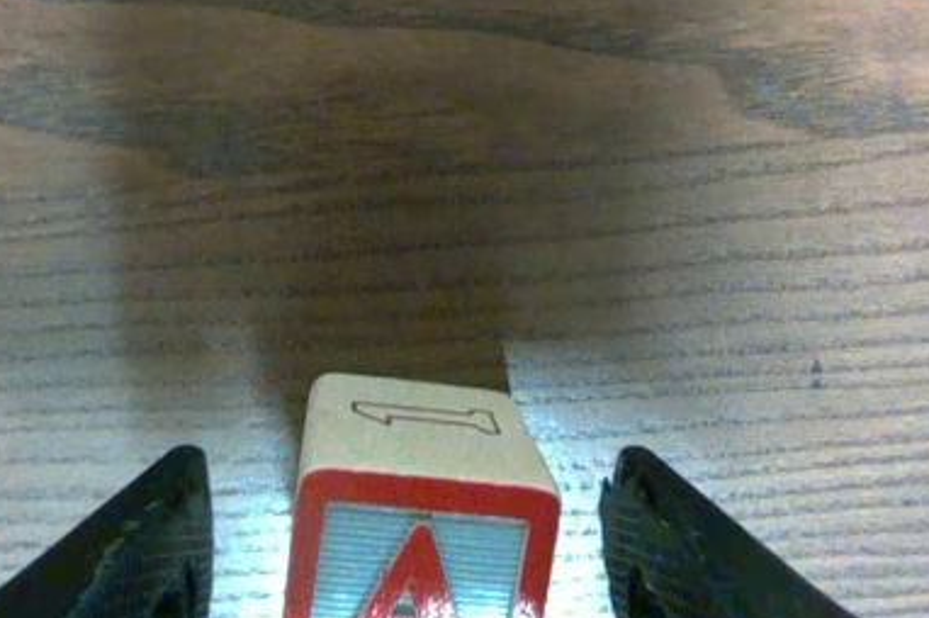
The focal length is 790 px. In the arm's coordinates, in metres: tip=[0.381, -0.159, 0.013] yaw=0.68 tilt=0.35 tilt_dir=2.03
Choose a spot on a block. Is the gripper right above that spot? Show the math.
Block: at (426, 495)
Going straight down, the gripper lands at: (394, 494)
Error right in the image ≈ 0.002 m
Error up in the image ≈ 0.005 m
Image right, in the arm's axes = (cos(yaw), sin(yaw)) = (cos(0.68), sin(0.68)) = (0.778, 0.629)
Image up, in the arm's axes = (-sin(yaw), cos(yaw)) = (-0.629, 0.778)
Move = error right × image right + error up × image up = 0.002 × (0.778, 0.629) + 0.005 × (-0.629, 0.778) = (-0.002, 0.005) m
Target = tip + move = (0.381, -0.159) + (-0.002, 0.005) = (0.379, -0.154) m
Length of the move = √((-0.002)² + 0.005²) = 0.005 m
Lined up (within 0.02 m)? 0.005 < 0.02, so yes
